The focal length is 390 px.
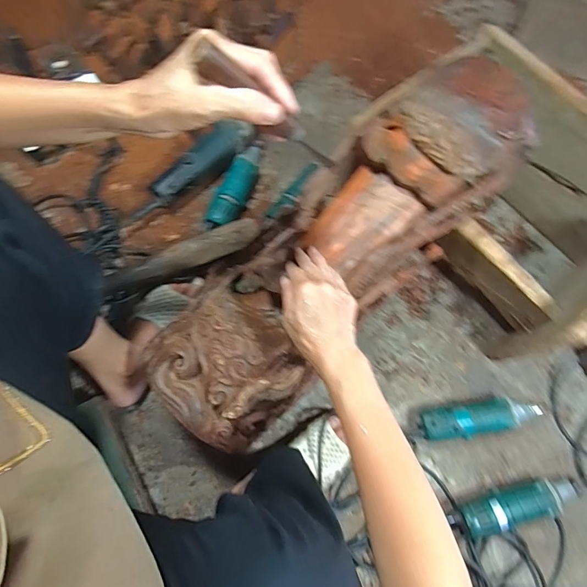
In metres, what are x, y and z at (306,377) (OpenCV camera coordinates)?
(0.017, 0.109, 0.503)

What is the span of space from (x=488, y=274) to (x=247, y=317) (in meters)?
0.392

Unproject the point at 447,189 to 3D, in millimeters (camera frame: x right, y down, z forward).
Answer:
(194, -131, 490)

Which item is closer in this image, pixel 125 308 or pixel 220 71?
pixel 220 71

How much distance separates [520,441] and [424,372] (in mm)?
192

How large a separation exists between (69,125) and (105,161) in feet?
1.638

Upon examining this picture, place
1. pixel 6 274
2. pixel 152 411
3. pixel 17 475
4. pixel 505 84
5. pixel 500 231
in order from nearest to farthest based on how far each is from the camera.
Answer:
pixel 17 475 < pixel 6 274 < pixel 505 84 < pixel 152 411 < pixel 500 231

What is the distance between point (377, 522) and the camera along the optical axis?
294 mm

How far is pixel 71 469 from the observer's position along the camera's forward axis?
0.932ft

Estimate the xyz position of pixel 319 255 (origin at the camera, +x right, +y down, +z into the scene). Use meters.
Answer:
(0.033, -0.049, 0.493)

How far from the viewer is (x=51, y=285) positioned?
1.250 ft

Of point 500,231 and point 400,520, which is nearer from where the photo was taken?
point 400,520

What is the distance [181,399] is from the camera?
0.494m

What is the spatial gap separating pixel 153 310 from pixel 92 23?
2.262 feet

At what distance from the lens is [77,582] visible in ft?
0.636

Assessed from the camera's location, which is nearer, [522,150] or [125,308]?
[522,150]

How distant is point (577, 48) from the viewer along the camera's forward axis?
2.984 feet

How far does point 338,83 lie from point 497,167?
50.9cm

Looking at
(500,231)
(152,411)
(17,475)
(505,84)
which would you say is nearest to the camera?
(17,475)

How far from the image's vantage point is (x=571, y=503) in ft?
2.076

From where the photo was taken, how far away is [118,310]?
0.694m

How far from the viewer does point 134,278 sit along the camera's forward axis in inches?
25.70

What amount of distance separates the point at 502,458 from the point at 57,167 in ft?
3.233
